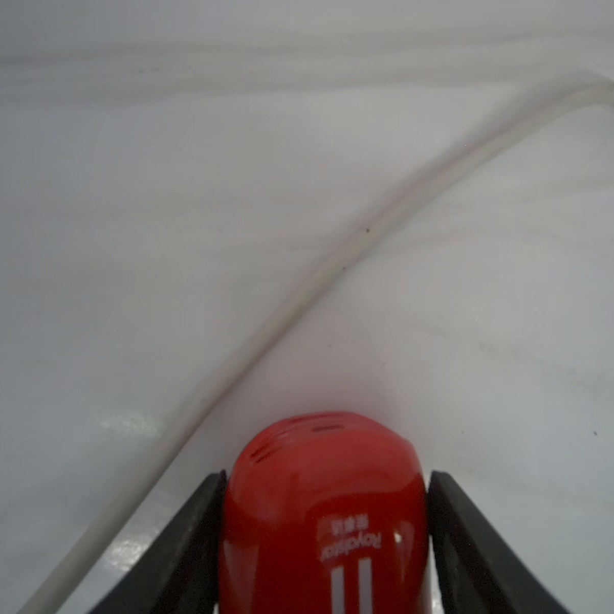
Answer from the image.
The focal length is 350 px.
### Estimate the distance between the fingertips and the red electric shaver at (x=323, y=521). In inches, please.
1.1

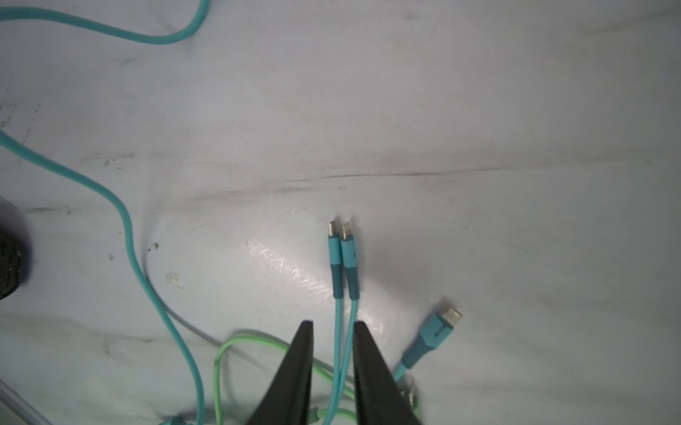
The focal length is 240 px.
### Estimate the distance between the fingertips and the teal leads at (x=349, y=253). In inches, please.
1.5

